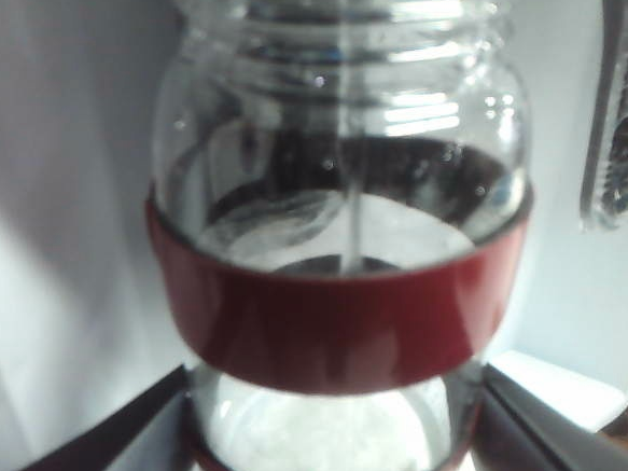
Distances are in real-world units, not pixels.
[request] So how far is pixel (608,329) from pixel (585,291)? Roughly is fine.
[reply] 2cm
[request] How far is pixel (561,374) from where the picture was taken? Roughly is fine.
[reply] 25cm
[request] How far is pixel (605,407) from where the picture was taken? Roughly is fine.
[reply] 24cm
